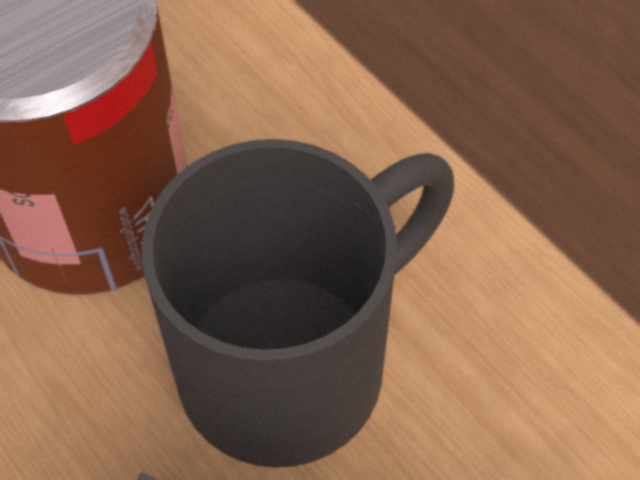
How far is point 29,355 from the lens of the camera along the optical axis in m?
0.382

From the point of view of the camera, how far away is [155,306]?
0.302 m

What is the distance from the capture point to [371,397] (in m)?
0.355

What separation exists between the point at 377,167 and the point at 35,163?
0.144 metres

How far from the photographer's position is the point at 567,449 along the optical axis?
365 mm

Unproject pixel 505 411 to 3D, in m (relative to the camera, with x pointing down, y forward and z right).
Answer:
(0.057, 0.372, 0.061)

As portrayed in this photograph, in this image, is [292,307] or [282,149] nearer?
[282,149]

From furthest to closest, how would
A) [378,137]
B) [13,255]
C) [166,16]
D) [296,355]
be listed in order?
[166,16] > [378,137] > [13,255] > [296,355]

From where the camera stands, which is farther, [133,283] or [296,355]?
[133,283]

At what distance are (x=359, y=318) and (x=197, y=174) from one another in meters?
0.065

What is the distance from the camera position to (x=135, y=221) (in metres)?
0.363

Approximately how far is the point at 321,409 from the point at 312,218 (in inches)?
2.44

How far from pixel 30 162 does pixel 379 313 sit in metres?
0.108

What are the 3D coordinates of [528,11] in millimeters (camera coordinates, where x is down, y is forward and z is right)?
(-301, 1481, 275)

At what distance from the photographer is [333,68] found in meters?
0.444

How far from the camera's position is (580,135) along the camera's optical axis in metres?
1.380

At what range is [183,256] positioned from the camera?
1.128ft
